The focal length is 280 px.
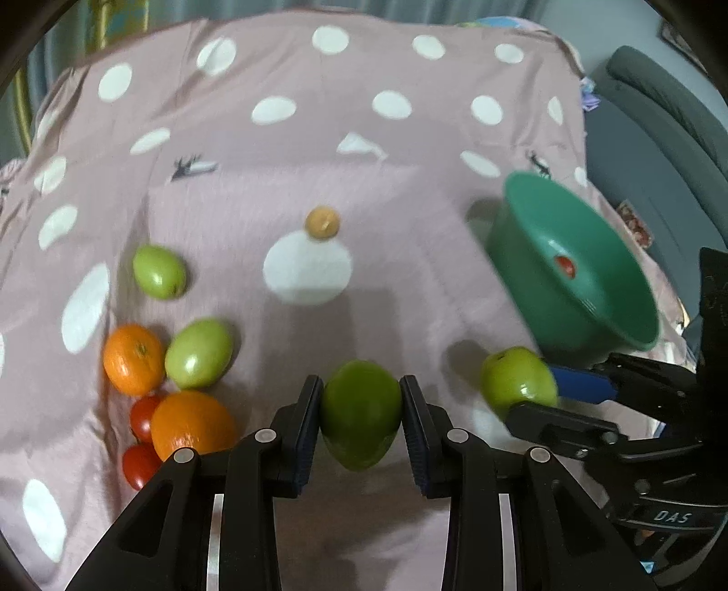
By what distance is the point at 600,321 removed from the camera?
0.127 m

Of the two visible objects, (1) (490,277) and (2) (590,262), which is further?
(2) (590,262)

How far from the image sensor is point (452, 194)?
296 mm

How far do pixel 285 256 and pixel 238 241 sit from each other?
0.043m

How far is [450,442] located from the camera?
0.243ft

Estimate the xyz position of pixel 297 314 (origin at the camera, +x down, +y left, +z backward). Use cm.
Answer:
(0.3, 4.4, -18.8)

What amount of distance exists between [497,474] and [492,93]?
2.081 ft

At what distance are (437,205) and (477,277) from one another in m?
0.081

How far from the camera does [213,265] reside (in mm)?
195

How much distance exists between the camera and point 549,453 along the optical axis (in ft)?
0.203

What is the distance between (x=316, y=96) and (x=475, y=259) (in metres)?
0.378

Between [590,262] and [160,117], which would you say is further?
[160,117]

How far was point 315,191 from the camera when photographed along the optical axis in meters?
0.233

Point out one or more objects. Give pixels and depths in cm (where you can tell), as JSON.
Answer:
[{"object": "dark green oval fruit", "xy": [361, 423], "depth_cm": 9.4}, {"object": "green bowl", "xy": [637, 291]}, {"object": "pink dotted cloth", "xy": [410, 227], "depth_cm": 22.6}, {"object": "grey chair", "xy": [660, 137]}, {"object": "small tan fruit", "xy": [322, 222], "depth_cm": 20.9}]

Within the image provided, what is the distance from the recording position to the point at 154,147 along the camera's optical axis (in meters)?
0.269

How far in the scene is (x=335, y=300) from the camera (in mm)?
197

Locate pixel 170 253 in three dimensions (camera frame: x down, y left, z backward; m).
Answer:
(-0.040, 0.135, -0.162)

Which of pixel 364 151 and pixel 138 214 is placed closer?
pixel 138 214
